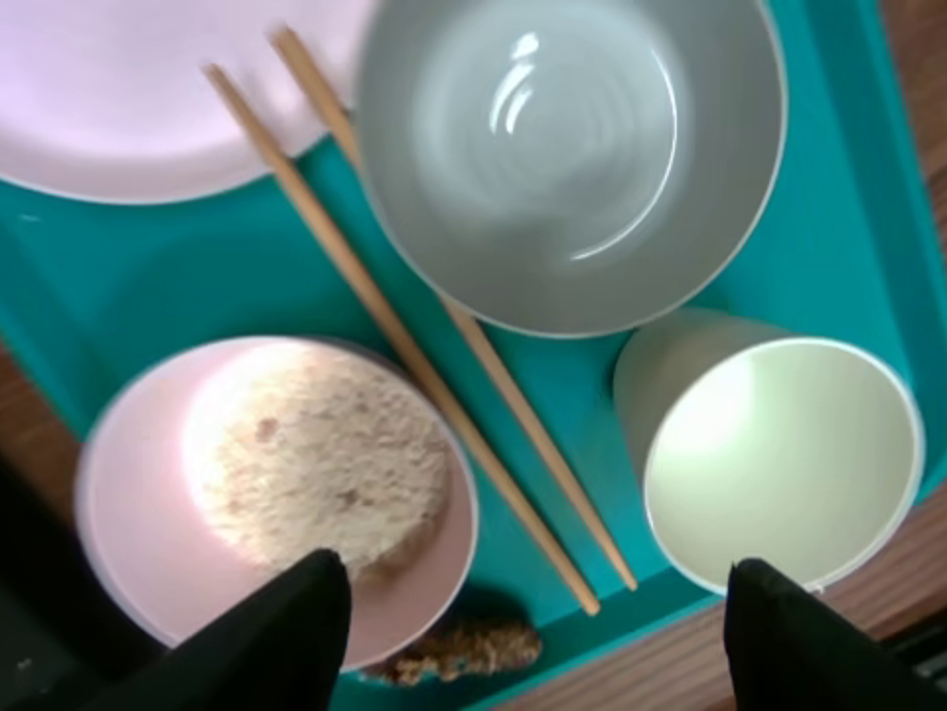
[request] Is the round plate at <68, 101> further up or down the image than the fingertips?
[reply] up
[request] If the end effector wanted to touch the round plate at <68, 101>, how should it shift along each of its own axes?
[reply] 14.6 centimetres left / 5.7 centimetres up / 14.0 centimetres forward
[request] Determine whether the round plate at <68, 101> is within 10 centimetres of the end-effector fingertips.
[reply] no
